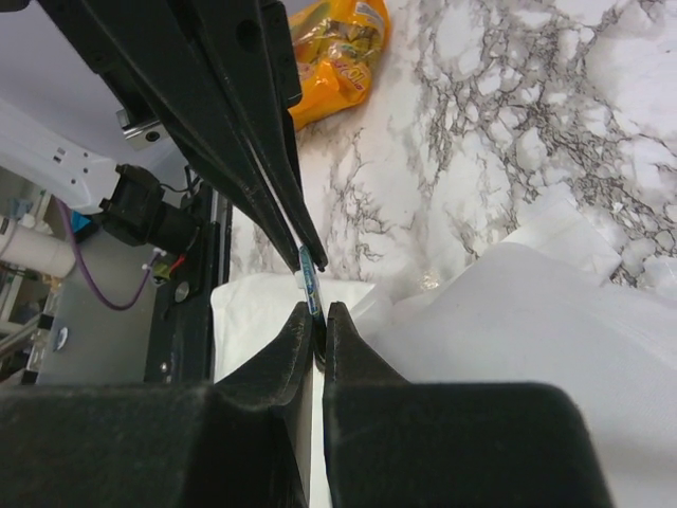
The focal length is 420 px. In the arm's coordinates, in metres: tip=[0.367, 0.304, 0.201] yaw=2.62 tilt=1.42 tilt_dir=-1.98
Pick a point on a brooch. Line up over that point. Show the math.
Brooch: pixel (309, 273)
Where the gripper would land: (487, 393)
Offset right in the image ≈ -0.002 m
Offset up in the image ≈ 0.013 m
Image right, in the arm's axes = (cos(yaw), sin(yaw)) = (cos(2.62), sin(2.62)) = (-0.867, 0.498)
Image up, in the arm's axes = (-sin(yaw), cos(yaw)) = (-0.498, -0.867)
Move = offset right · image right + offset up · image up = -0.002 · (-0.867, 0.498) + 0.013 · (-0.498, -0.867) = (-0.005, -0.012) m
Goal = tip + move = (0.367, 0.304) + (-0.005, -0.012) = (0.362, 0.292) m
Distance to move = √((-0.005)² + (-0.012)²) = 0.013 m
Already lined up (within 0.02 m)? 0.013 < 0.02, so yes
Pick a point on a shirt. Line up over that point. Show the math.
Shirt: pixel (550, 319)
Where the gripper would land: (487, 393)
Offset right in the image ≈ 0.050 m
Offset up in the image ≈ 0.041 m
Image right, in the arm's axes = (cos(yaw), sin(yaw)) = (cos(2.62), sin(2.62)) = (-0.867, 0.498)
Image up, in the arm's axes = (-sin(yaw), cos(yaw)) = (-0.498, -0.867)
Move = offset right · image right + offset up · image up = 0.050 · (-0.867, 0.498) + 0.041 · (-0.498, -0.867) = (-0.064, -0.011) m
Goal = tip + move = (0.367, 0.304) + (-0.064, -0.011) = (0.303, 0.293) m
Distance to move = √((-0.064)² + (-0.011)²) = 0.065 m
Already lined up (within 0.02 m)? 0.065 ≥ 0.02, so no
